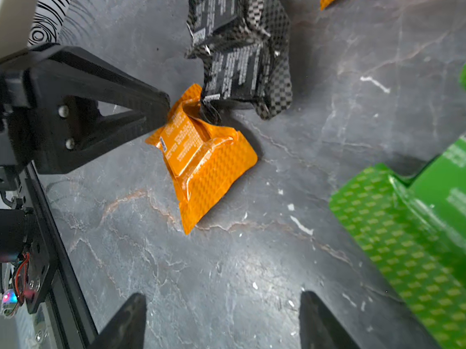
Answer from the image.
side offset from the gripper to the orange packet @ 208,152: Left: 1.1 cm.
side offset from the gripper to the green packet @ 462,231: Right: 7.6 cm.
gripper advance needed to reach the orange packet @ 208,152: 8.9 cm.
